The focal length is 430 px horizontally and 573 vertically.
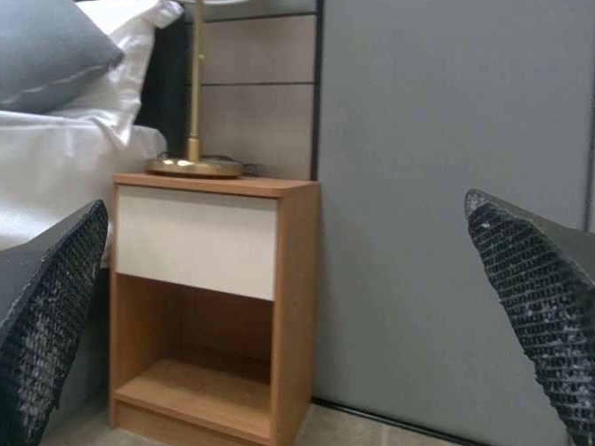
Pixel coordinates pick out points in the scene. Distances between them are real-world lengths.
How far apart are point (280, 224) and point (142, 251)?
0.974 ft

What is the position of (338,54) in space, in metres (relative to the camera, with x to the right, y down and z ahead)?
(0.095, -0.299, 1.034)

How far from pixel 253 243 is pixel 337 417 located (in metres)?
0.471

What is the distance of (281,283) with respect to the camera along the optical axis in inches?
32.83

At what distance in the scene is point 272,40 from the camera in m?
1.074

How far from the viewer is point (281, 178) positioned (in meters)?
1.102

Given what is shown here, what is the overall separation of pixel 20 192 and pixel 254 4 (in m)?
0.648

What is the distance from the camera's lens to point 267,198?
2.650 feet

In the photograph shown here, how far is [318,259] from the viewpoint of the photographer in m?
1.097

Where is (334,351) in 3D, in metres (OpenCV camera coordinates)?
(0.089, 0.241, 1.117)

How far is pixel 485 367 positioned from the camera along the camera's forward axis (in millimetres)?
998

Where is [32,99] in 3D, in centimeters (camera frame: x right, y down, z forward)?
(-53.3, -18.6, 81.2)

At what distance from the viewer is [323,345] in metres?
1.125

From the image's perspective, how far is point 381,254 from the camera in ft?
3.438

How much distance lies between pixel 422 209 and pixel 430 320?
190 millimetres

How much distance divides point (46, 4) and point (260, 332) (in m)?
0.771

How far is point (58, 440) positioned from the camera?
88.0 cm

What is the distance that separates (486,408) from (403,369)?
17.8cm
